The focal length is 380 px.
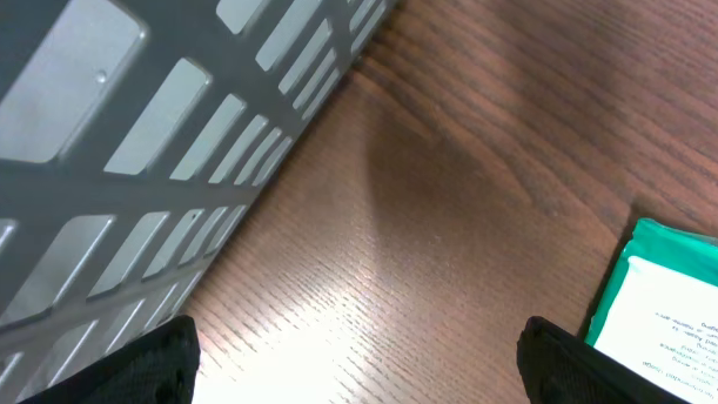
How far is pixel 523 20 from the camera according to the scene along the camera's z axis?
212 mm

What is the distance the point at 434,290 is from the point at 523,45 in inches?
5.69

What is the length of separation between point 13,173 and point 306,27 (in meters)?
0.088

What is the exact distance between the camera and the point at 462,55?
21.5 cm

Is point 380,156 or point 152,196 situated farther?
point 380,156

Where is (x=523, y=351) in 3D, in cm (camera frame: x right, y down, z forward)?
(4.1, 3.7, 9.4)

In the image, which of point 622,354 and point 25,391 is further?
point 622,354

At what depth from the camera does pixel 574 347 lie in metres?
0.075

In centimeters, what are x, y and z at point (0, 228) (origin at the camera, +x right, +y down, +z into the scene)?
(-6.8, 0.5, 7.1)

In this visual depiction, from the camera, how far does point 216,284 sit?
22.2 centimetres

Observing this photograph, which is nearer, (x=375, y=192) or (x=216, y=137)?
(x=216, y=137)

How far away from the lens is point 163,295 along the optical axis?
0.556 feet

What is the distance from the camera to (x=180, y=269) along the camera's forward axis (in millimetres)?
169

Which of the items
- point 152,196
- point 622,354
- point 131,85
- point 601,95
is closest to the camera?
point 131,85

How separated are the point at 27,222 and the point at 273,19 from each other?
0.246ft

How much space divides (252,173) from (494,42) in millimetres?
151

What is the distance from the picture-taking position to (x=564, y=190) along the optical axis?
204 mm

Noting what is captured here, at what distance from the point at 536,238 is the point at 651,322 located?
64mm

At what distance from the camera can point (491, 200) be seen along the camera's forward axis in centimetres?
20.8

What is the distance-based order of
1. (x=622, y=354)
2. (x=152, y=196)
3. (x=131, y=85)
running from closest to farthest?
(x=131, y=85) → (x=152, y=196) → (x=622, y=354)

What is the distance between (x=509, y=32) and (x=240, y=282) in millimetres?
208

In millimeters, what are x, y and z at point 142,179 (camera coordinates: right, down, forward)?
(-57, -6, 99)

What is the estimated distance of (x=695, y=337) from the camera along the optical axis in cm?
17.8
